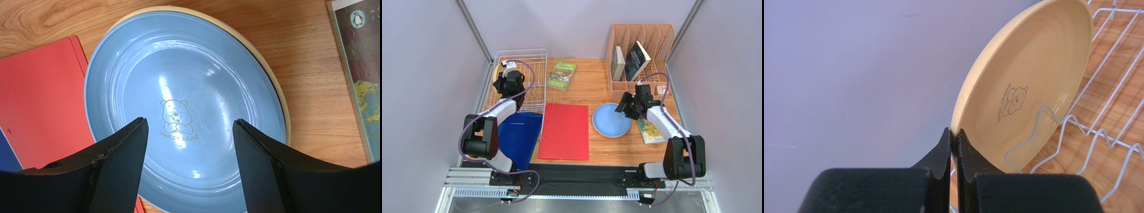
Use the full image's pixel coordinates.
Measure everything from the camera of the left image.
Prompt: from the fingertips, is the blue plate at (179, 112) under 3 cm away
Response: no

